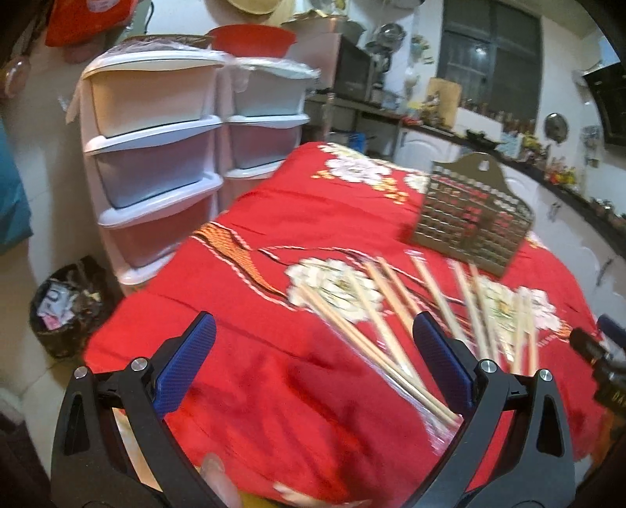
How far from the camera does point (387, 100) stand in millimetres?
1394

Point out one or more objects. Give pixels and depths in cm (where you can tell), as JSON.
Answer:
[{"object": "brown lattice utensil holder", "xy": [469, 225], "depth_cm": 28.8}, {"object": "red flowered tablecloth", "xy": [281, 219], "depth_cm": 34.4}, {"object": "dark bin", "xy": [66, 309]}]

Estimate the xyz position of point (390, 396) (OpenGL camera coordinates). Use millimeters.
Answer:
(57, -108, -146)

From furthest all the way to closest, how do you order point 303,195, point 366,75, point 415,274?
point 366,75 → point 303,195 → point 415,274

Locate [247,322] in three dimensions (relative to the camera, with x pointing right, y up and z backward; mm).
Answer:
(-55, -62, -193)

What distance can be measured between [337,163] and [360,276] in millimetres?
416

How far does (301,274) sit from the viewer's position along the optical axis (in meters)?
0.25

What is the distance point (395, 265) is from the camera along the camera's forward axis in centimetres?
28.9

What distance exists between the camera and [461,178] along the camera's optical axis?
32.0cm

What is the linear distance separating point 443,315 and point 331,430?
0.17 metres

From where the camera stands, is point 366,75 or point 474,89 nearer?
point 366,75

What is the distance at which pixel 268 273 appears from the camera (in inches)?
9.71

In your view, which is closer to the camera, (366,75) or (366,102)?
(366,75)

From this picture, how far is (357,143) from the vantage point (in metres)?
1.13

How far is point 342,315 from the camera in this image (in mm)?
215

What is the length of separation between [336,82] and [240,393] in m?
0.99

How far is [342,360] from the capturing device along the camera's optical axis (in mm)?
173

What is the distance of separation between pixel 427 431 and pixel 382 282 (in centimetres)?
16.6
